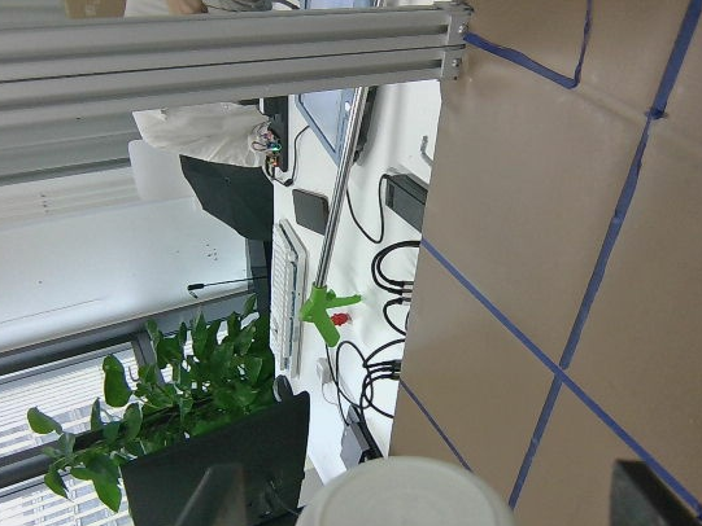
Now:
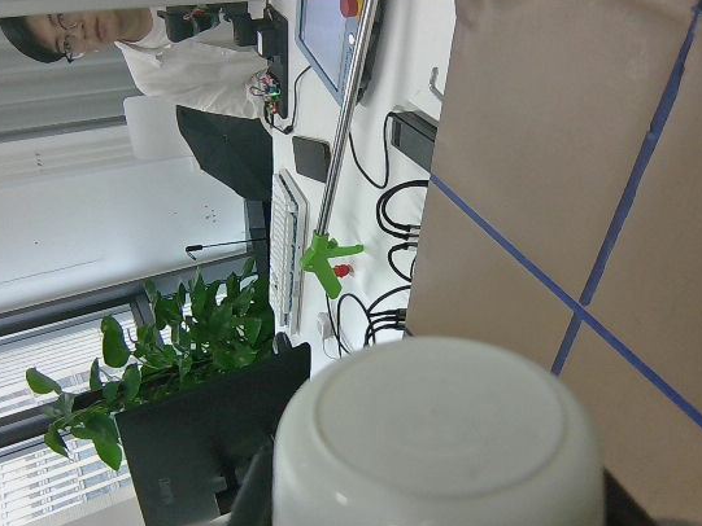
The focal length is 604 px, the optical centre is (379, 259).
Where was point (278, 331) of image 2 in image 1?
[278, 374]
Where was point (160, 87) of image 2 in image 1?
[165, 139]
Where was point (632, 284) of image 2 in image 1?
[605, 352]
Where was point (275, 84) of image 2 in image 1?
[276, 140]
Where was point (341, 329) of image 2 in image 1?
[340, 375]
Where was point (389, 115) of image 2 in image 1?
[384, 177]
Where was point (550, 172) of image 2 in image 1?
[529, 246]
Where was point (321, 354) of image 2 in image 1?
[320, 399]
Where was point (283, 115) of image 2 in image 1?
[284, 169]
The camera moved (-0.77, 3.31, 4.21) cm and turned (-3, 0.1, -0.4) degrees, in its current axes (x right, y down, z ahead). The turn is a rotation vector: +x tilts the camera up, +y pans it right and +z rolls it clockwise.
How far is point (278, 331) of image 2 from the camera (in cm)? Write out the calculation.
Match in image 1: (278, 374)
Lens distortion: small
With the camera's turn undone = (278, 374) rotated by (3, -0.1, 0.4) degrees = (277, 341)
Disparity in y = 341 − 331 = 10 px
Pixels from centre = 341 − 259 = 82 px
Depth = (focal length × move down − pixels from centre × move ahead) ÷ disparity = (604 × 3.31 − 82 × 4.21) ÷ 10 = (1999.24 − 345.22) ÷ 10 = 1654.02 ÷ 10 = 165.4 cm
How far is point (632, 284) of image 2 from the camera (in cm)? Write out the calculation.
Match in image 1: (605, 352)
Lens distortion: small
With the camera's turn undone = (605, 352) rotated by (3, -0.1, 0.4) degrees = (602, 321)
Disparity in y = 321 − 284 = 37 px
Pixels from centre = 321 − 259 = 62 px
Depth = (focal length × move down − pixels from centre × move ahead) ÷ disparity = (604 × 3.31 − 62 × 4.21) ÷ 37 = (1999.24 − 261.02) ÷ 37 = 1738.22 ÷ 37 = 47.0 cm
